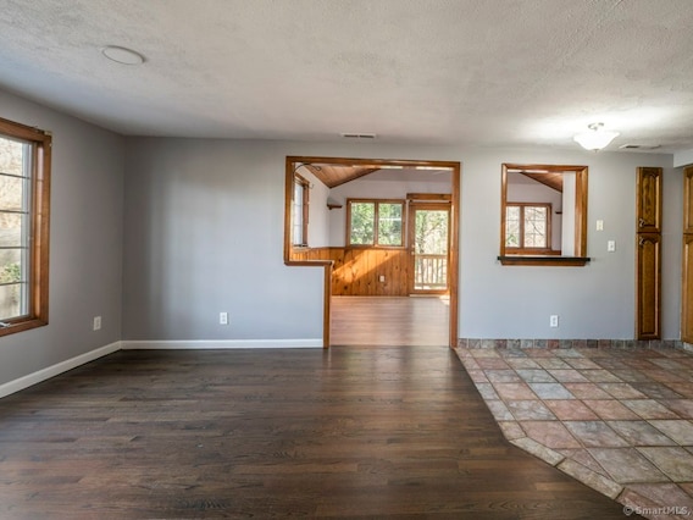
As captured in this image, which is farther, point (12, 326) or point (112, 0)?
point (12, 326)

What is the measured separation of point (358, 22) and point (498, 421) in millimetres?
2405

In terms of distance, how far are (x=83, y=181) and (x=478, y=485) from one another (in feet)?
12.6

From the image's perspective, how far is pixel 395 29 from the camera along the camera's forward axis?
1789 mm

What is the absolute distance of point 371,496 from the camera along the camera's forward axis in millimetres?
1664

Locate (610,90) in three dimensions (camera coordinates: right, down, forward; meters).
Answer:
(1.76, -1.12, 2.37)

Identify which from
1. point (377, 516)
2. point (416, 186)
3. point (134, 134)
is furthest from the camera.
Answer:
point (416, 186)

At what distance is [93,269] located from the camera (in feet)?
11.7

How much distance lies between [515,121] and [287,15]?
7.06 feet

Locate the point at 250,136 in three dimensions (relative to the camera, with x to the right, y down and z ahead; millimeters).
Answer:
(-959, -1251, 3756)

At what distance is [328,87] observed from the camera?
2.49 m

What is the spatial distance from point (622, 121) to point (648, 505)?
9.09 feet

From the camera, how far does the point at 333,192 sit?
8018 mm

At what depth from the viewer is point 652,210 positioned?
3891 mm

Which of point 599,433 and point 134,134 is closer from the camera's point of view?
point 599,433

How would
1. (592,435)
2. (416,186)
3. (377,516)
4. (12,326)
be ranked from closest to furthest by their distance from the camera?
1. (377,516)
2. (592,435)
3. (12,326)
4. (416,186)

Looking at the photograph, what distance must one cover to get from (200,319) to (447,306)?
418 centimetres

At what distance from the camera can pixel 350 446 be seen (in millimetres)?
2052

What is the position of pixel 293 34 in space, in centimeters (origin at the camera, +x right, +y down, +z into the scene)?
(-26, -114, 187)

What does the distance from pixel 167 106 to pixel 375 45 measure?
6.14 ft

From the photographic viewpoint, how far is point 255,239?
395cm

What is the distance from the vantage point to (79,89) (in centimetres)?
267
